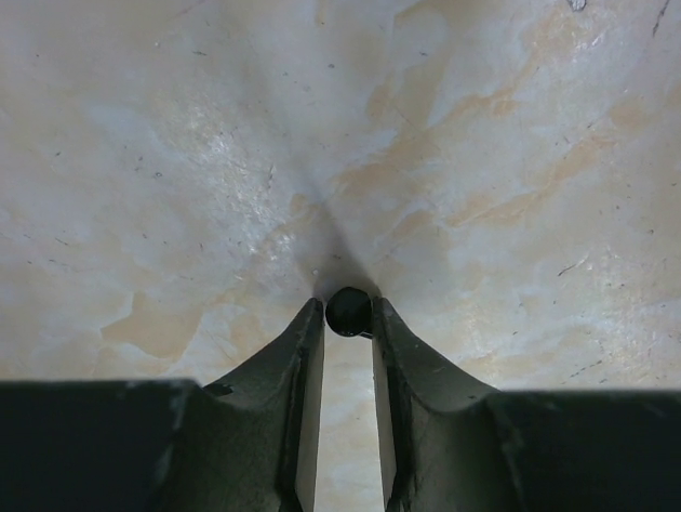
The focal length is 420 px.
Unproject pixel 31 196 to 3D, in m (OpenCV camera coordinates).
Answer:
(-0.096, -0.018, 0.131)

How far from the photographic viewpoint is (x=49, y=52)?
0.107 m

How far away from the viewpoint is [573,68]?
104 millimetres

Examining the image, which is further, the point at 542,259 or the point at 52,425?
the point at 542,259

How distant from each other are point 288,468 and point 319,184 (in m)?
0.084

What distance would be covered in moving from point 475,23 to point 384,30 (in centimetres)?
2.2

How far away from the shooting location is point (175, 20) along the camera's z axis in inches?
4.02

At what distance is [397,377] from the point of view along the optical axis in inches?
3.28

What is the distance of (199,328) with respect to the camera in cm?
16.0

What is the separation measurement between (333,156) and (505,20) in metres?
0.054

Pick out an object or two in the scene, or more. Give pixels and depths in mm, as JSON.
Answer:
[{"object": "tiny black earbud", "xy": [348, 310], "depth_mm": 143}]

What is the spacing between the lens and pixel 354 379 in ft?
0.567

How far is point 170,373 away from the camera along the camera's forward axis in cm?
17.6

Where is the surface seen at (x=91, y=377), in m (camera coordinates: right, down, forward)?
(-0.105, 0.051, 0.179)

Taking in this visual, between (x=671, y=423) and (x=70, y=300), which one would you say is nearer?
(x=671, y=423)

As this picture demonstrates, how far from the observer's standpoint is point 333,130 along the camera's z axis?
116 mm
